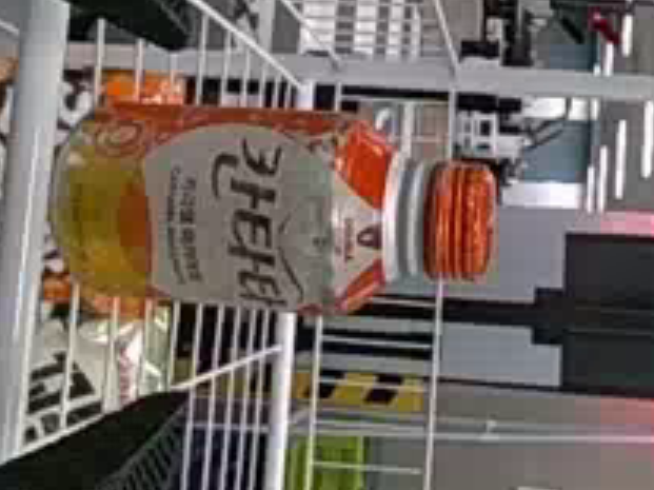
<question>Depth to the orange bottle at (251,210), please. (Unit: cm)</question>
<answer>Around 20.2 cm</answer>
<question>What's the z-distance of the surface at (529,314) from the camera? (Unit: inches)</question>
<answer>Around 50.6 in</answer>
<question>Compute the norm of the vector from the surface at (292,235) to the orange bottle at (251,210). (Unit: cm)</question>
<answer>Around 1.4 cm</answer>
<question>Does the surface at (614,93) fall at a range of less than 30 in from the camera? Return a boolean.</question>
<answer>True</answer>
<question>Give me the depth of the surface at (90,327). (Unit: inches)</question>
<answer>Around 18.2 in</answer>
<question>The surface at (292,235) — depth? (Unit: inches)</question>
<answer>Around 7.8 in</answer>
